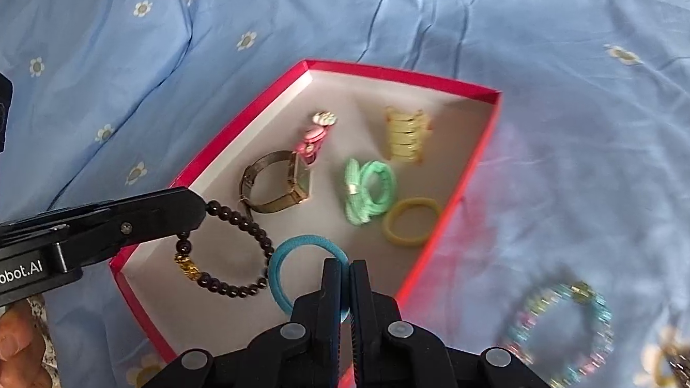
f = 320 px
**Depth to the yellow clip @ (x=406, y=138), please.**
The yellow clip @ (x=406, y=138) sits about 22 centimetres away.

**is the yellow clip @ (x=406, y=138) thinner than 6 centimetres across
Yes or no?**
Yes.

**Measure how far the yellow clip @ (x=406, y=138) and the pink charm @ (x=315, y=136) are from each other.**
About 8 centimetres apart.

